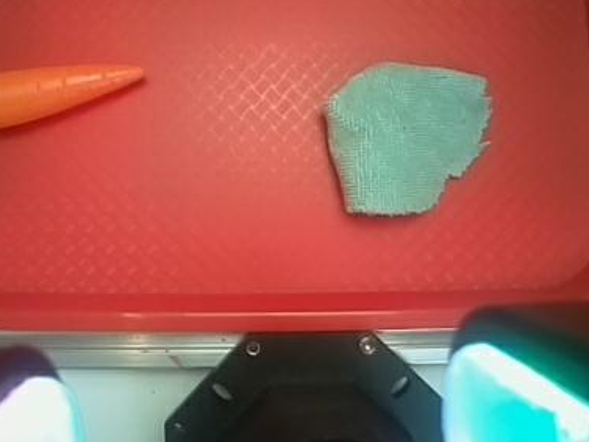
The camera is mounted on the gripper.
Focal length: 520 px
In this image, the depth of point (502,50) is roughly 302 mm.
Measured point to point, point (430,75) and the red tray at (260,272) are 147 mm apart.
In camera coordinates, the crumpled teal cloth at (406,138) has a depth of 289 mm.
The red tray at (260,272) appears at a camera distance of 288 mm.
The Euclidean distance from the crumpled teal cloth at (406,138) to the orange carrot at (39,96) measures 202 mm.
